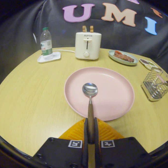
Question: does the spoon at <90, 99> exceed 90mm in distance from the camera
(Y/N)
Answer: Y

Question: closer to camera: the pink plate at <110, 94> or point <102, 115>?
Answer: Point <102, 115> is nearer the lens.

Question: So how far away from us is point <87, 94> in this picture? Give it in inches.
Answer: It's roughly 8.4in from the lens.

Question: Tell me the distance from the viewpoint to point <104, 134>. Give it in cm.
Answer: Close to 8.0cm.

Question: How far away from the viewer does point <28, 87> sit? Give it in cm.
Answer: Roughly 24.4cm.

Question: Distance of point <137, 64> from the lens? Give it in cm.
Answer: It's about 42.9cm away.

